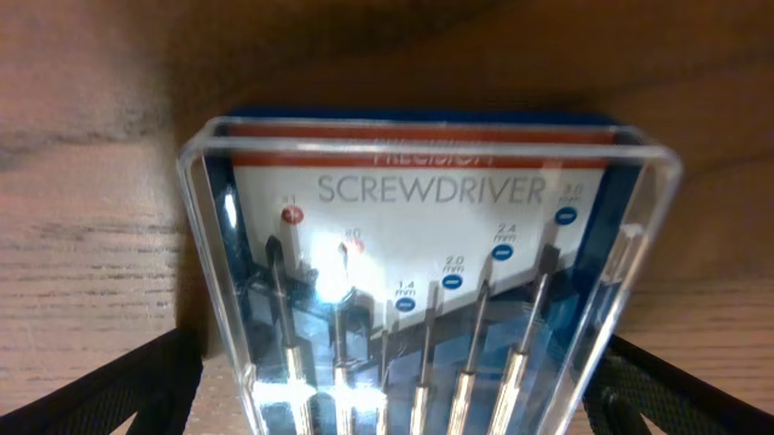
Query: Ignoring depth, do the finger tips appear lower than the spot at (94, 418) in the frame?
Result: No.
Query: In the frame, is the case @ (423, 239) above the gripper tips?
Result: Yes.
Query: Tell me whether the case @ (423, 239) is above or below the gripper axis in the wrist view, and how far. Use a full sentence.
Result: The gripper's vertical error to the case @ (423, 239), expressed in its own frame, is 35 mm up.
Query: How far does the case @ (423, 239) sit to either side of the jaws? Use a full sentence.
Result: The side-to-side move that centers the gripper on the case @ (423, 239) is 8 mm right.
